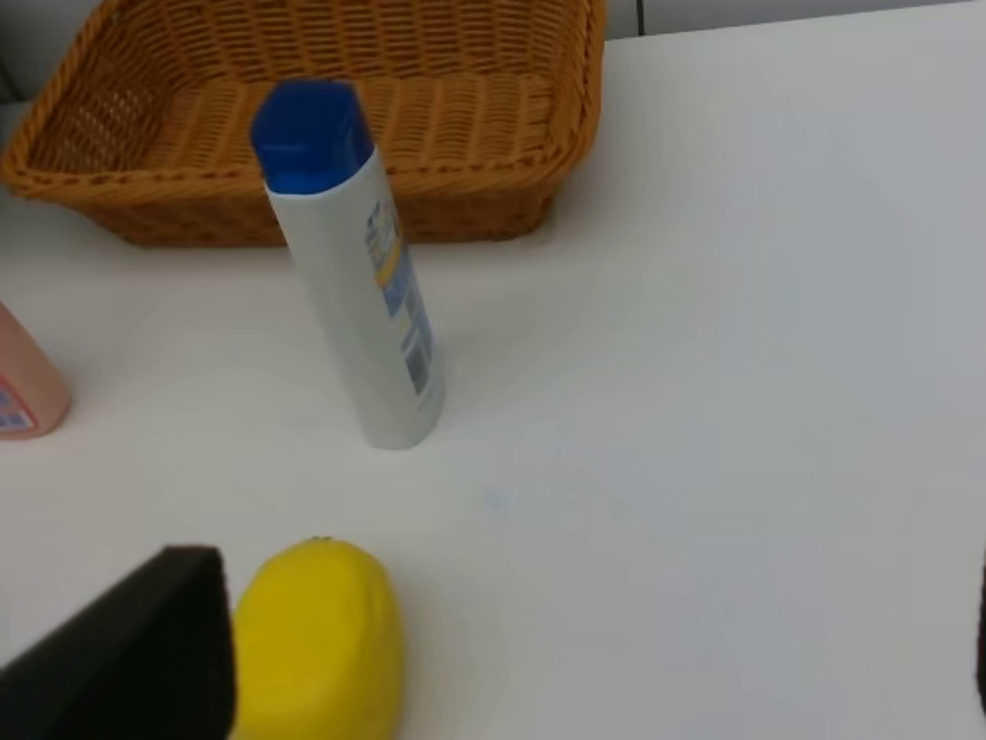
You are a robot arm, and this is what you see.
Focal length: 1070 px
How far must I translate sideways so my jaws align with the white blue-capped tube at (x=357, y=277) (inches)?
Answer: Left by 3.2 inches.
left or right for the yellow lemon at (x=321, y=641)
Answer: Left.
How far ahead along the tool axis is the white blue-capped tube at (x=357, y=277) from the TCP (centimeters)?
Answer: Approximately 27.1 centimeters.
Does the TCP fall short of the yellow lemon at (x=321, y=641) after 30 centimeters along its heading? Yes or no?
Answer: No.
